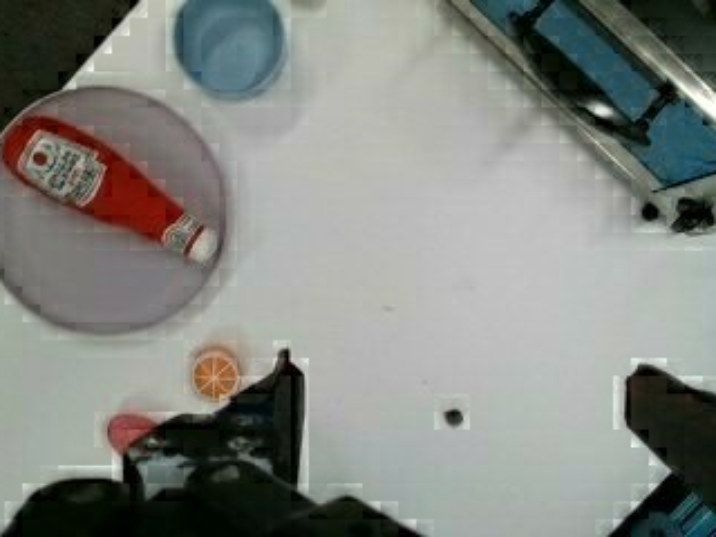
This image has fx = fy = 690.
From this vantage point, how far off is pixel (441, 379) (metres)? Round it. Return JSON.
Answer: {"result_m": 0.64}
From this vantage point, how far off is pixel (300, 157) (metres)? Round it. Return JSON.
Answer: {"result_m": 0.62}
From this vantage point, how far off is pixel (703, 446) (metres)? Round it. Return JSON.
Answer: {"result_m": 0.14}
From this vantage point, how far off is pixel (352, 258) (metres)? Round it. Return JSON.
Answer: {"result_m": 0.63}
